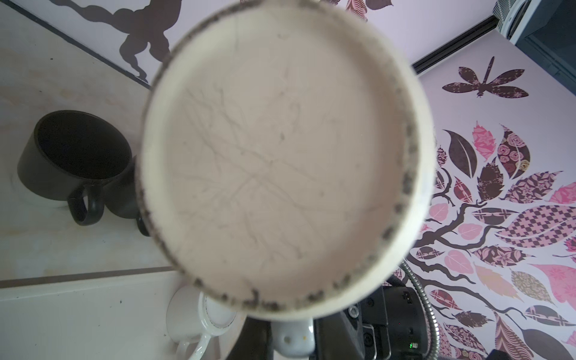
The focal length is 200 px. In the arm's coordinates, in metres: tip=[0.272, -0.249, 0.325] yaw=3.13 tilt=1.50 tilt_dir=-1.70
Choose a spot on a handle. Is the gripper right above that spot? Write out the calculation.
Handle: at (87, 216)
Where the gripper would land: below the picture
Gap right in the picture ~ -0.065 m
Gap up in the picture ~ 0.118 m
Picture right, in the arm's axes = (cos(yaw), sin(yaw)) = (cos(3.13), sin(3.13)) = (-1.000, 0.012)
Picture up, in the arm's axes = (-sin(yaw), cos(yaw)) = (-0.012, -1.000)
Move = gap right * picture right + gap up * picture up = -0.065 * (-1.000, 0.012) + 0.118 * (-0.012, -1.000) = (0.064, -0.119) m
Goal = tip + move = (0.272, -0.249) + (0.064, -0.119) = (0.336, -0.368) m
Length of the move = sqrt(0.064**2 + (-0.119)**2) = 0.135 m
Lined up (within 0.02 m)? 0.135 >= 0.02, so no
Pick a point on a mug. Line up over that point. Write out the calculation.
Mug: at (73, 144)
Where the gripper would land: below the picture
Gap right in the picture ~ -0.135 m
Gap up in the picture ~ 0.191 m
Picture right, in the arm's axes = (cos(yaw), sin(yaw)) = (cos(3.13), sin(3.13)) = (-1.000, 0.012)
Picture up, in the arm's axes = (-sin(yaw), cos(yaw)) = (-0.012, -1.000)
Move = gap right * picture right + gap up * picture up = -0.135 * (-1.000, 0.012) + 0.191 * (-0.012, -1.000) = (0.133, -0.193) m
Goal = tip + move = (0.272, -0.249) + (0.133, -0.193) = (0.405, -0.442) m
Length of the move = sqrt(0.133**2 + (-0.193)**2) = 0.234 m
Lined up before the move (within 0.02 m)? 0.234 >= 0.02, so no
